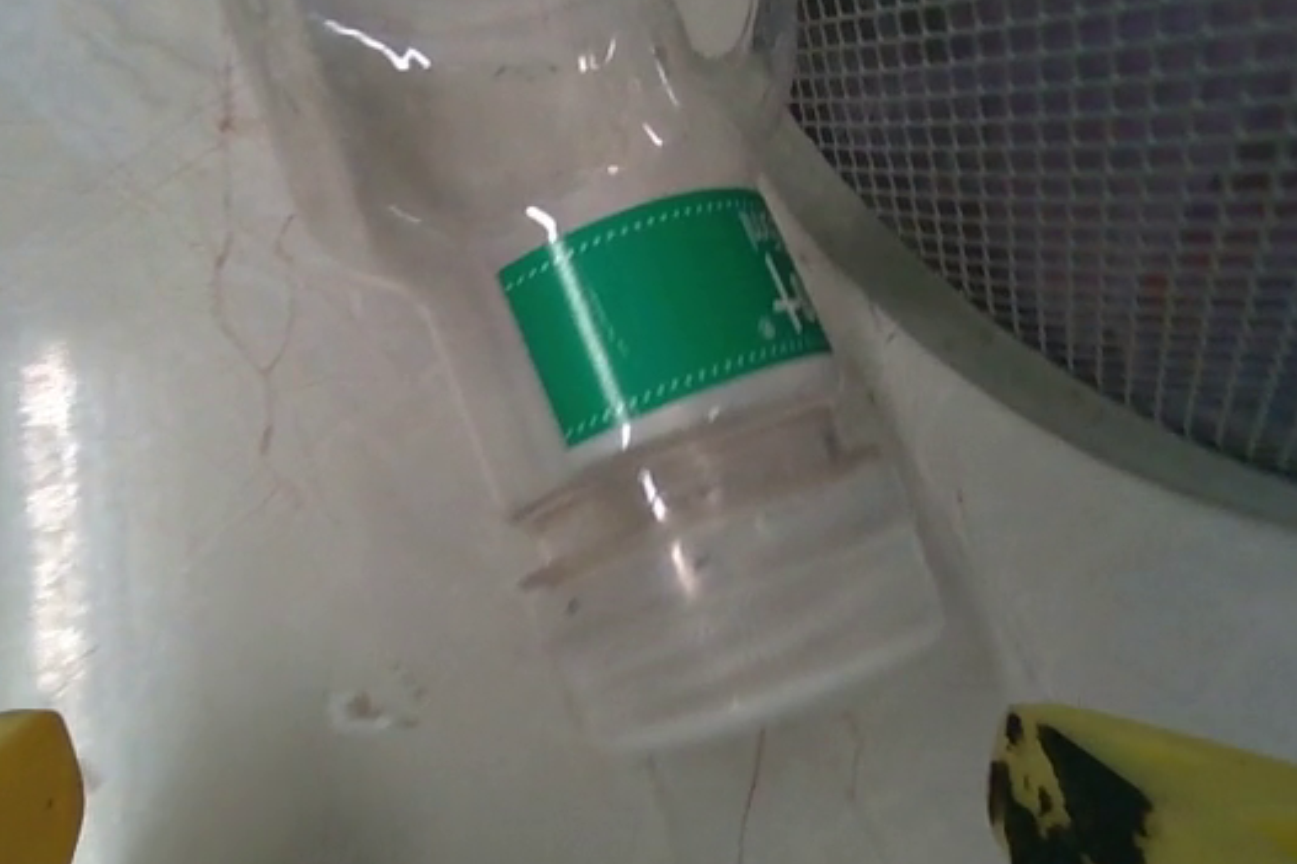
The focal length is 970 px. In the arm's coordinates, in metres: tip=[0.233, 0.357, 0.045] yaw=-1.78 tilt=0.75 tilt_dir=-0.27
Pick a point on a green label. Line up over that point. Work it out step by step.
Green label: pixel (673, 296)
Going straight down, the gripper lands at: (519, 742)
Gap right in the picture: about 0.012 m
Gap up in the picture: about 0.041 m
Picture right, in the arm's axes = (cos(yaw), sin(yaw)) = (cos(-1.78), sin(-1.78)) = (-0.208, -0.978)
Picture up, in the arm's axes = (-sin(yaw), cos(yaw)) = (0.978, -0.208)
Move = gap right * picture right + gap up * picture up = 0.012 * (-0.208, -0.978) + 0.041 * (0.978, -0.208) = (0.038, -0.020) m
New position = tip + move = (0.233, 0.357) + (0.038, -0.020) = (0.271, 0.337) m
Distance to move = sqrt(0.038^2 + (-0.020)^2) = 0.043 m
Lined up to begin with (within 0.02 m)? 0.043 >= 0.02, so no
